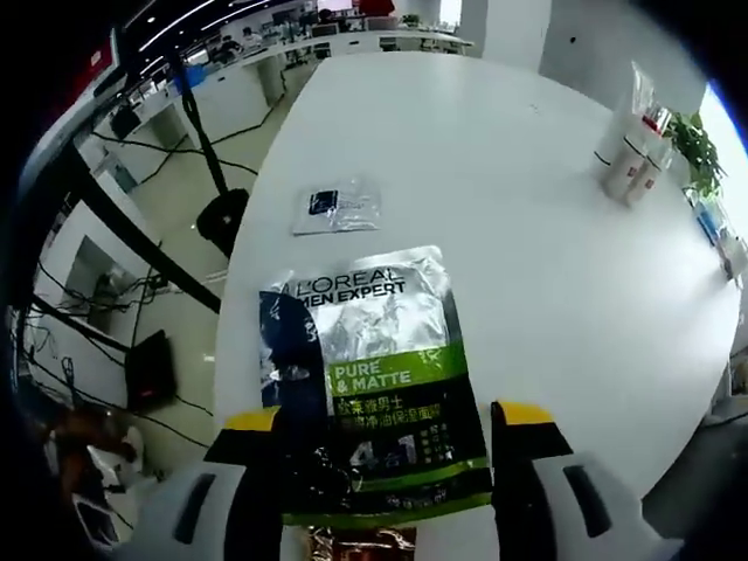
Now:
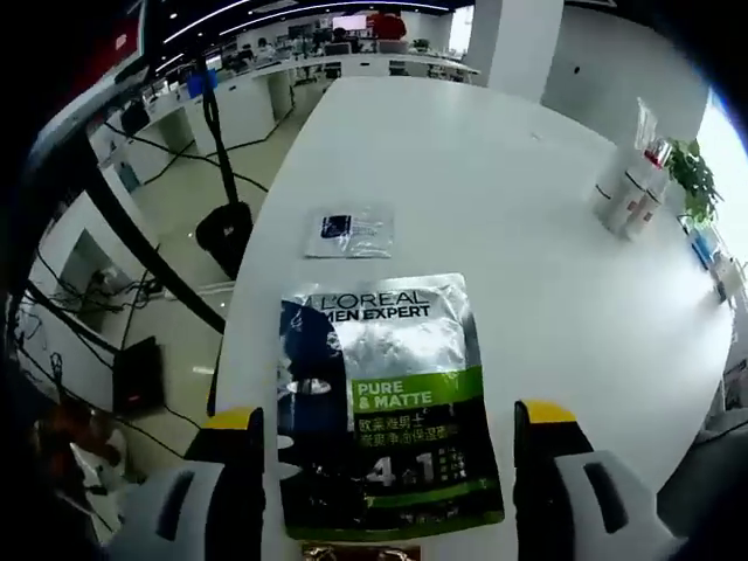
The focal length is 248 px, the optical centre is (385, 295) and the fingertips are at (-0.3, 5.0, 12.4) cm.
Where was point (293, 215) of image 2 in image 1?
[283, 196]
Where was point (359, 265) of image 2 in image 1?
[346, 239]
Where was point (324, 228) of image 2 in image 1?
[311, 205]
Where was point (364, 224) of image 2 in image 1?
[349, 198]
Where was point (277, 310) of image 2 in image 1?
[257, 301]
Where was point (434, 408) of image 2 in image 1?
[414, 388]
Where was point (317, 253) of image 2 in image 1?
[305, 230]
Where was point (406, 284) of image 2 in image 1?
[380, 261]
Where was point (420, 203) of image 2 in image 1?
[404, 175]
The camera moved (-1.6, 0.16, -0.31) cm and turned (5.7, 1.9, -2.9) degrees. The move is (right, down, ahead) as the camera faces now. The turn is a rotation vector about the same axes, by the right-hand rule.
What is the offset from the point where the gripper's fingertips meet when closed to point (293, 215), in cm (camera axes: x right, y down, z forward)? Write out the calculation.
Same point in image 1: (283, 196)
Lens distortion: too large to triangulate
Depth ≈ 17.6 cm
Right of the camera ≈ -7.1 cm
Down from the camera ≈ -6.2 cm
From the fingertips = (right, down, depth) − fingertips = (-7.1, -6.2, 17.6) − (-0.3, 5.0, 12.4) = (-6.8, -11.2, 5.2) cm
Between the fingers? no
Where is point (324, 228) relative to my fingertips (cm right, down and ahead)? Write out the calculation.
Same point in image 1: (311, 205)
Lens distortion: too large to triangulate
Depth ≈ 16.9 cm
Right of the camera ≈ -4.4 cm
Down from the camera ≈ -4.8 cm
From the fingertips = (right, down, depth) − fingertips = (-4.4, -4.8, 16.9) − (-0.3, 5.0, 12.4) = (-4.1, -9.8, 4.5) cm
Between the fingers? no
